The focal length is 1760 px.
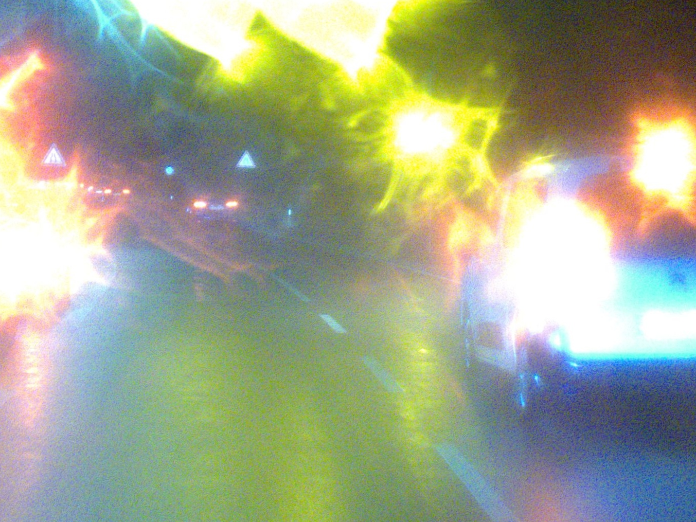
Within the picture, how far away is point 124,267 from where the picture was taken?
192 ft

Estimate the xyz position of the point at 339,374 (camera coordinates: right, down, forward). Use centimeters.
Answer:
(-8, 100, 1569)

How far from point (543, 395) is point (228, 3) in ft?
95.1

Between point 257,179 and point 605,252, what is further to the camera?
point 257,179

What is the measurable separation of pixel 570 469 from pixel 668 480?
0.61 m

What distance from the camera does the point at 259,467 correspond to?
9887 mm

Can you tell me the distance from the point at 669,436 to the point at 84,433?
3760mm

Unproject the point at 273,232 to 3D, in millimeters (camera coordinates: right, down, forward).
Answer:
(-3271, -1254, 77351)

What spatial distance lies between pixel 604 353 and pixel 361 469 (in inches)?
73.1

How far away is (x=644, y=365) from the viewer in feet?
36.0

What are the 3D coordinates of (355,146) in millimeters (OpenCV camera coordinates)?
(337, -5000, 77200)

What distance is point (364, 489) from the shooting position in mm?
9298

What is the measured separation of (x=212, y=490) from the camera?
9345 mm

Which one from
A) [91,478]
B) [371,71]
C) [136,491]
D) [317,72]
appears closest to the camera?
[136,491]

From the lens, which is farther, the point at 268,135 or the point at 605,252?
the point at 268,135

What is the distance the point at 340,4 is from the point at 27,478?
30.3 meters

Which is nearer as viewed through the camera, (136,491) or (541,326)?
(136,491)

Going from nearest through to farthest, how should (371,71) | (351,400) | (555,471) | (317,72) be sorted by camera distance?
1. (555,471)
2. (351,400)
3. (371,71)
4. (317,72)

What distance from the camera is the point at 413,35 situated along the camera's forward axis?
51.9 meters

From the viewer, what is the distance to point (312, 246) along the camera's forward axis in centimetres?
7751

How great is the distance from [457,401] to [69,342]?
7.92 meters

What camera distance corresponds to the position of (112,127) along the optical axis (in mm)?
58263

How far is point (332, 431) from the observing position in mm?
11625
